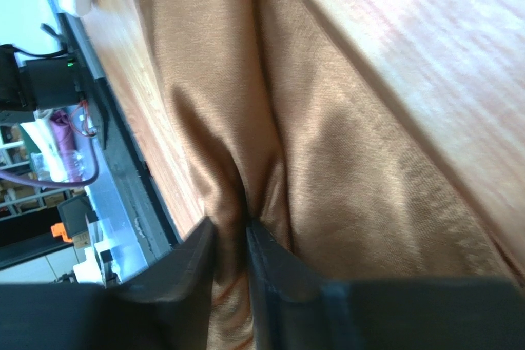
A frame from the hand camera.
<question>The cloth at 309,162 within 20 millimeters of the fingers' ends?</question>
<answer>No.</answer>
